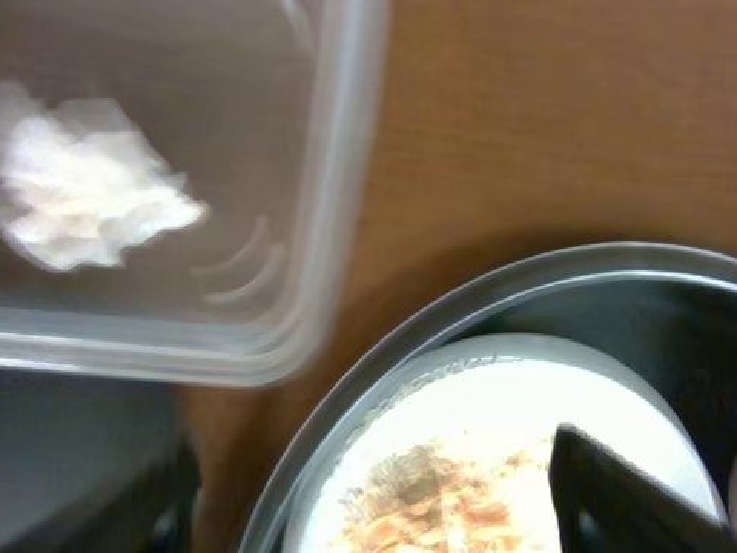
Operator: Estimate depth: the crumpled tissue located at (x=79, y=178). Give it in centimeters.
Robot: 20.4 centimetres
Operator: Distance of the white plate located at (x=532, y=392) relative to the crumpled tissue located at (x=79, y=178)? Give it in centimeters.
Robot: 20.7 centimetres
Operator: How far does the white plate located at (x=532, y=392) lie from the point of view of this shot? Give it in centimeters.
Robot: 21.0 centimetres
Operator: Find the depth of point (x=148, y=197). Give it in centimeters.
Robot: 20.9 centimetres
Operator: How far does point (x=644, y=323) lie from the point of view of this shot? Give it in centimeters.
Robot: 23.2 centimetres
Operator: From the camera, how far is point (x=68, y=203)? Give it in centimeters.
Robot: 20.3 centimetres
